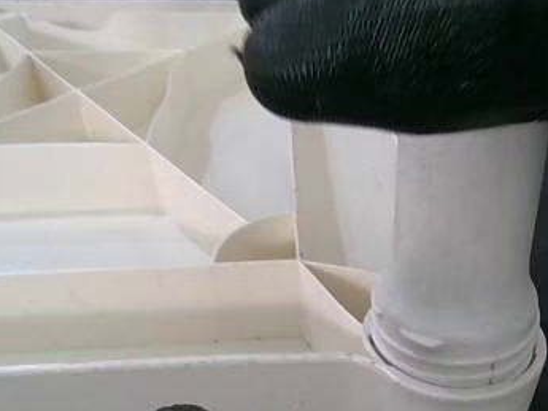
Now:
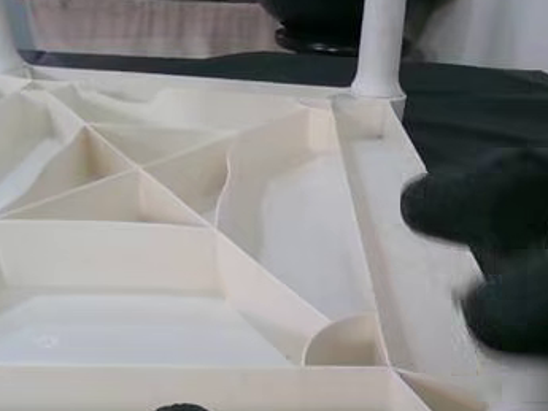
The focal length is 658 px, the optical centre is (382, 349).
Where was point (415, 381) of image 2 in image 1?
[321, 271]
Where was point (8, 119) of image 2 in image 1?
out of view
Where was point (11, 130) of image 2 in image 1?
out of view
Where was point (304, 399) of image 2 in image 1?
[218, 295]
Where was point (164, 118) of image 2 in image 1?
[116, 43]
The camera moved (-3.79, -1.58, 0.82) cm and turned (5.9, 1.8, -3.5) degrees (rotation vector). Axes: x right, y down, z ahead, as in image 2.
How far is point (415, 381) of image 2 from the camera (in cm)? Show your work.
Match in image 1: (321, 271)
Lens distortion: small
Without the rotation = (321, 271) rotated by (-5.9, -1.8, 3.5) degrees = (303, 335)
Disparity in x = 303 - 415 = -112 px
Pixels from centre = 303 - 382 = -79 px
Depth = (focal length * move right - pixels from centre * move ahead) / disparity = (658 * (-3.79) - (-79) * 0.82) / (-112) = (-2493.82 - (-64.78)) / (-112) = -2429.04 / (-112) = 21.7 cm
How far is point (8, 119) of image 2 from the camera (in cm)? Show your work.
Match in image 1: out of view, so can't triangulate
Depth by eye ~ 45.0 cm
